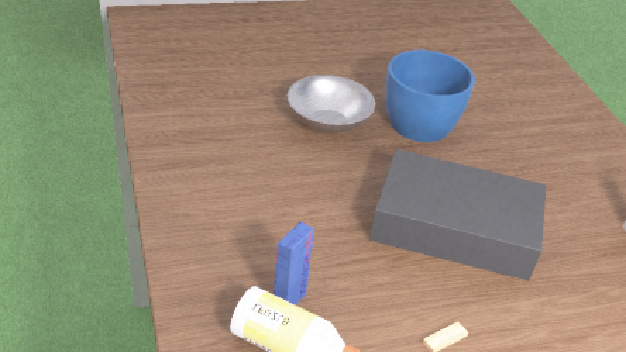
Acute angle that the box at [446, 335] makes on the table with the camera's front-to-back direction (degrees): 53°
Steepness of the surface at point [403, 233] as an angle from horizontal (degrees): 90°
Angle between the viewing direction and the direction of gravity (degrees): 51°
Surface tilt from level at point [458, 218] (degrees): 0°
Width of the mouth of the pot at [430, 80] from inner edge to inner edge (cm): 11.7 centimetres
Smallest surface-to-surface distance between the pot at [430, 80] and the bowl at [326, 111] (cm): 1.7 centimetres
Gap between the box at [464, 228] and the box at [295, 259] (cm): 12.5 centimetres
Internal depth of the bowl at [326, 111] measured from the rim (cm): 3.8 centimetres
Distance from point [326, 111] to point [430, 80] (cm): 16.9 centimetres
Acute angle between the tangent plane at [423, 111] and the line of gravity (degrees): 5°
